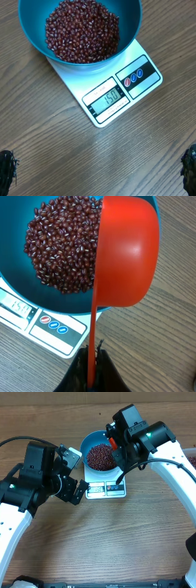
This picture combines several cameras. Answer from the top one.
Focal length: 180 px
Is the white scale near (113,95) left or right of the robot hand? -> Going by the photo, right.
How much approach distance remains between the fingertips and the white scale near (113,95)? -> 20.7 centimeters or so.
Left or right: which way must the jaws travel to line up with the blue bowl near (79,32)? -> Left for the blue bowl near (79,32).
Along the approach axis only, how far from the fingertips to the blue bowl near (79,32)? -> The blue bowl near (79,32): 22.3 centimeters.
